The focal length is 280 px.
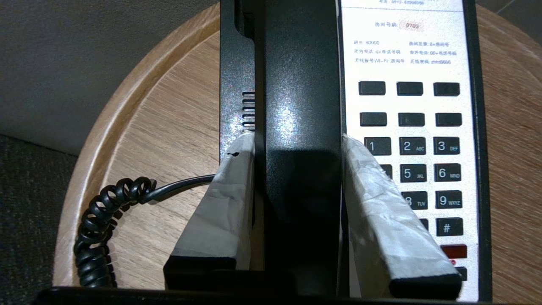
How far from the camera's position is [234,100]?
13.5 cm

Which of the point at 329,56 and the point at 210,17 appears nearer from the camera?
the point at 329,56

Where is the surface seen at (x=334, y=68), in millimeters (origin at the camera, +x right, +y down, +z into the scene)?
(23, -32, 101)

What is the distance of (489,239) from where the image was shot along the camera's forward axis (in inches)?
6.10

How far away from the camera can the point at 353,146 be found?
0.098 metres

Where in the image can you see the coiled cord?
(102, 224)

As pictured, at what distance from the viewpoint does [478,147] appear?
0.506 feet

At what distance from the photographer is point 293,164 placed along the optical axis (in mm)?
96

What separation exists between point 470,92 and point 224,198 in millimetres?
158

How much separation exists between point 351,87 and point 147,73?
5.73 inches

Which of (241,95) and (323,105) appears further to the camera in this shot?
(241,95)

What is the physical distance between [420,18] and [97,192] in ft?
0.747

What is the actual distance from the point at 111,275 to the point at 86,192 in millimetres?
56

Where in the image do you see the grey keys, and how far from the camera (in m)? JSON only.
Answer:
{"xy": [414, 173], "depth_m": 0.151}

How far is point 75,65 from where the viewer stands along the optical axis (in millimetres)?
318

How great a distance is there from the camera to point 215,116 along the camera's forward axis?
0.197m

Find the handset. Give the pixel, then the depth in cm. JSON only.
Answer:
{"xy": [300, 97], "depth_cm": 9.9}

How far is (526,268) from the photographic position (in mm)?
206

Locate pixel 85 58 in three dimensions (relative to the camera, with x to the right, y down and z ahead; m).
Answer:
(-0.217, -0.113, 0.314)
